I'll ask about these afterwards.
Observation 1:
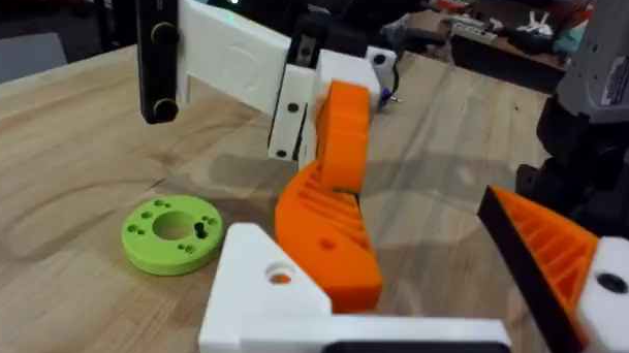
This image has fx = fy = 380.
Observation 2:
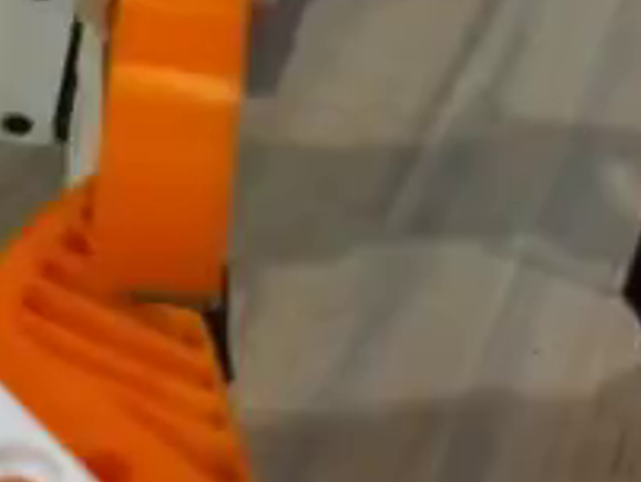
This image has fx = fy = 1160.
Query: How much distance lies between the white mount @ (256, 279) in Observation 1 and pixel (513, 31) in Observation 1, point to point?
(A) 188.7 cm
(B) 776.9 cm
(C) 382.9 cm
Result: (A) 188.7 cm
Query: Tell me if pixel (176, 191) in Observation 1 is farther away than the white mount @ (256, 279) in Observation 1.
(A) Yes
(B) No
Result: (A) Yes
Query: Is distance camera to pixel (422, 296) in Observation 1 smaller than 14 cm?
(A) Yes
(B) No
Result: (B) No
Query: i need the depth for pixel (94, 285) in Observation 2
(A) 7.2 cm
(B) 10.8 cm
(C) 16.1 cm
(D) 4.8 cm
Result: (C) 16.1 cm
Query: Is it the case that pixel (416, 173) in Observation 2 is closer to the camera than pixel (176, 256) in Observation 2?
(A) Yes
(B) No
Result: (B) No
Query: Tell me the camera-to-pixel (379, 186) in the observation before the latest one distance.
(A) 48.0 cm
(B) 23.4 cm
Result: (A) 48.0 cm
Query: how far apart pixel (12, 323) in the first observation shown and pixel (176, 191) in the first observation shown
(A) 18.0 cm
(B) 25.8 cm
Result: (A) 18.0 cm
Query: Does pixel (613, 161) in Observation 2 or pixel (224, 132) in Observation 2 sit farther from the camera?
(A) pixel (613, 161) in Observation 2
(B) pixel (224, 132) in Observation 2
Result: (A) pixel (613, 161) in Observation 2
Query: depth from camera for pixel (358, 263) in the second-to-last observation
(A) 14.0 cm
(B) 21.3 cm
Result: (A) 14.0 cm
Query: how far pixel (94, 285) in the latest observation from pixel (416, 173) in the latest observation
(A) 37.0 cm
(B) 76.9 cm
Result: (A) 37.0 cm
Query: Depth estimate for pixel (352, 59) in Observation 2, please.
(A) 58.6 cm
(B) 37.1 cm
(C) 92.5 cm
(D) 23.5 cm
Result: (A) 58.6 cm
